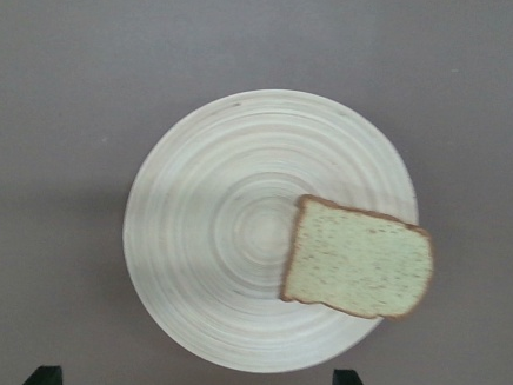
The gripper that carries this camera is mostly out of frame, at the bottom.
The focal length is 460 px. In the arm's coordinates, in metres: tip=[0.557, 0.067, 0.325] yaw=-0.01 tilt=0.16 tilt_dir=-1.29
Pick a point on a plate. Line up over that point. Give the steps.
Plate: pixel (215, 191)
Where the gripper would land: (204, 193)
Gap right in the picture ≈ 0.012 m
Gap up in the picture ≈ 0.002 m
Picture right, in the arm's axes = (cos(yaw), sin(yaw)) = (cos(-0.01), sin(-0.01)) = (1.000, -0.010)
Picture up, in the arm's axes = (-sin(yaw), cos(yaw)) = (0.010, 1.000)
Move = gap right * picture right + gap up * picture up = 0.012 * (1.000, -0.010) + 0.002 * (0.010, 1.000) = (0.012, 0.002) m
Target = tip + move = (0.557, 0.067) + (0.012, 0.002) = (0.569, 0.069) m
Length of the move = sqrt(0.012^2 + 0.002^2) = 0.012 m
Already lined up (within 0.02 m)? 0.012 < 0.02, so yes
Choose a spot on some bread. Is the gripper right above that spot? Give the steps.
Bread: pixel (361, 264)
Where the gripper would land: (204, 193)
Gap right in the picture ≈ 0.159 m
Gap up in the picture ≈ -0.071 m
Picture right, in the arm's axes = (cos(yaw), sin(yaw)) = (cos(-0.01), sin(-0.01)) = (1.000, -0.010)
Picture up, in the arm's axes = (-sin(yaw), cos(yaw)) = (0.010, 1.000)
Move = gap right * picture right + gap up * picture up = 0.159 * (1.000, -0.010) + (-0.071) * (0.010, 1.000) = (0.158, -0.073) m
Target = tip + move = (0.557, 0.067) + (0.158, -0.073) = (0.715, -0.006) m
Length of the move = sqrt(0.158^2 + (-0.073)^2) = 0.174 m
Lined up (within 0.02 m)? 0.174 >= 0.02, so no
